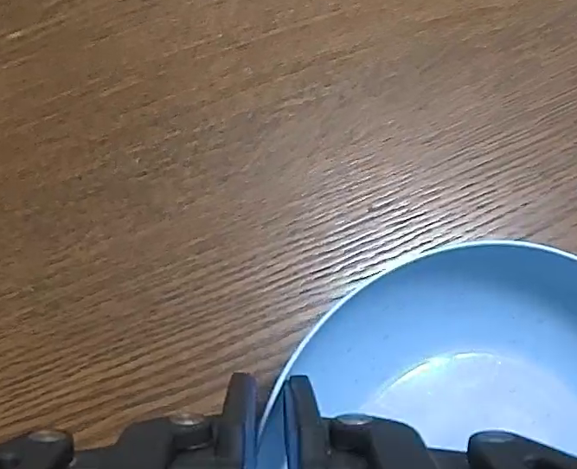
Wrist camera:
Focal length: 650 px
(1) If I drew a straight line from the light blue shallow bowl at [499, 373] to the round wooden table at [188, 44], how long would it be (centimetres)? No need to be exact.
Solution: 18
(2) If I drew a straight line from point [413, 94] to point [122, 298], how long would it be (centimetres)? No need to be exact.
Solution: 14
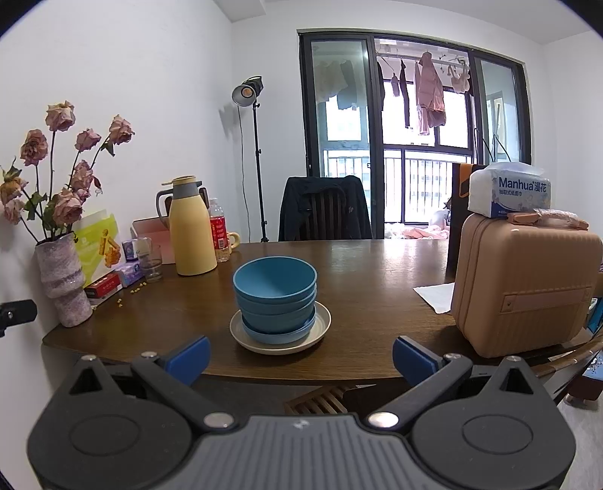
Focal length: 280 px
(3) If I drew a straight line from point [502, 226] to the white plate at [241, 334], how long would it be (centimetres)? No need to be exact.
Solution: 49
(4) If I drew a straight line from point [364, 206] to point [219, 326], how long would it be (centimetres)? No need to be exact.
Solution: 137
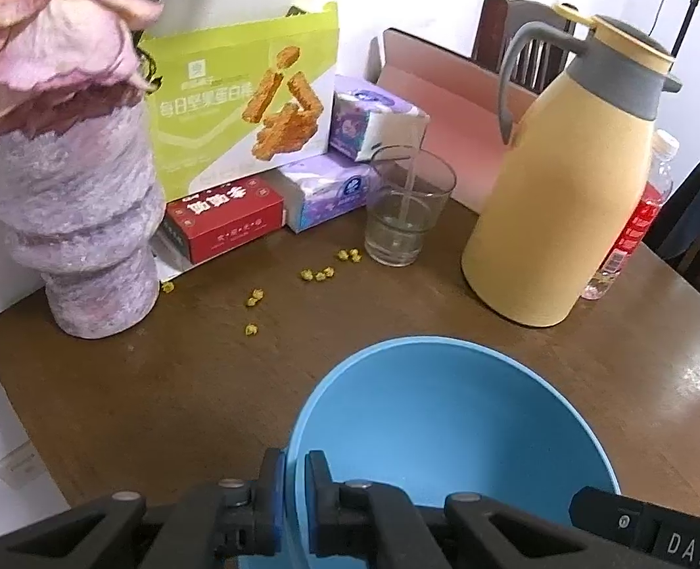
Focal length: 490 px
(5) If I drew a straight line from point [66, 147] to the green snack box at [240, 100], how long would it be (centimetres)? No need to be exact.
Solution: 20
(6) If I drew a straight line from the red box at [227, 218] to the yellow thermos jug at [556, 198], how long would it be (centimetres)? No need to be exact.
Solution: 30
